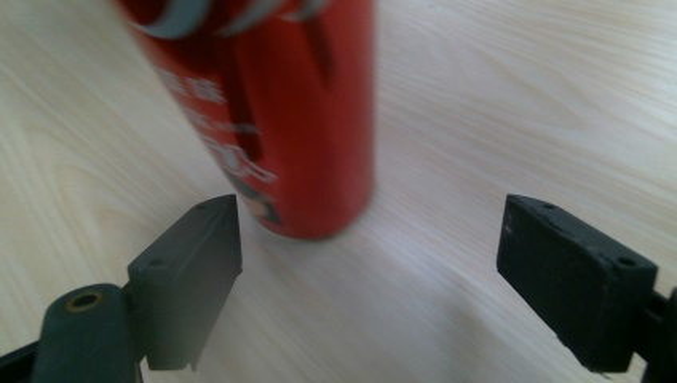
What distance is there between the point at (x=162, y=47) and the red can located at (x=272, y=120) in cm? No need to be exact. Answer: 3
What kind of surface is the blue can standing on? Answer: The can is red, not blue, and it stands on a light wood-grain surface.
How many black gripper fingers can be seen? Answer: Two black gripper fingers can be seen.
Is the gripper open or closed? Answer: It is open.
